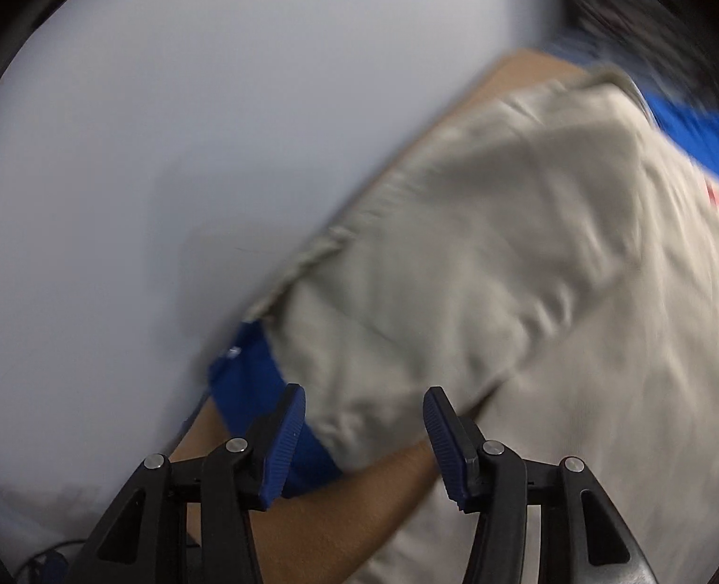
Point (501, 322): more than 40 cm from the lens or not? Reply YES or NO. NO
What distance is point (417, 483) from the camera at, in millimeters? 129
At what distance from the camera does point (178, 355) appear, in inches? 8.3
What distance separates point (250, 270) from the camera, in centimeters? 24.5
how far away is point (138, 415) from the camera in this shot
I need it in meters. 0.186
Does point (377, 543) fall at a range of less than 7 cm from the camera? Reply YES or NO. NO
